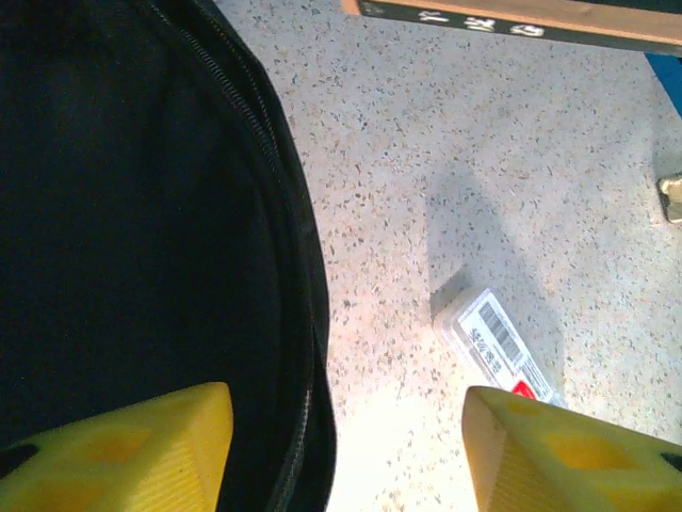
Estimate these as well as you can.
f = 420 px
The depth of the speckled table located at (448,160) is 25.8 centimeters.
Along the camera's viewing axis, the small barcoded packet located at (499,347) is 23.0 centimeters out.
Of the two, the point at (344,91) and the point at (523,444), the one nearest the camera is the point at (523,444).
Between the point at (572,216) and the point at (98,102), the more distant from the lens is the point at (572,216).
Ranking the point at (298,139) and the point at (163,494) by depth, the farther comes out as the point at (298,139).
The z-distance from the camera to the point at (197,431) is 7.5 centimeters.
